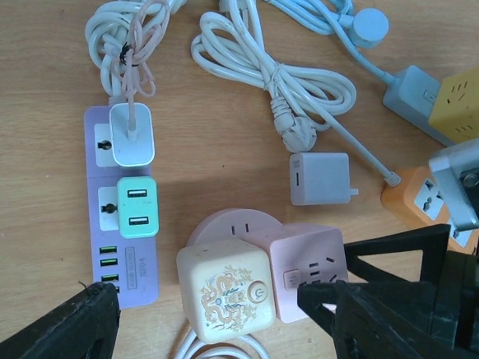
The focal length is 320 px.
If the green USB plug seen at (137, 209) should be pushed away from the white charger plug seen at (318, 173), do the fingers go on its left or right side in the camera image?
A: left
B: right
B
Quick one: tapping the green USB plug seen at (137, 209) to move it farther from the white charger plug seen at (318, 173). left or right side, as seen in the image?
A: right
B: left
A
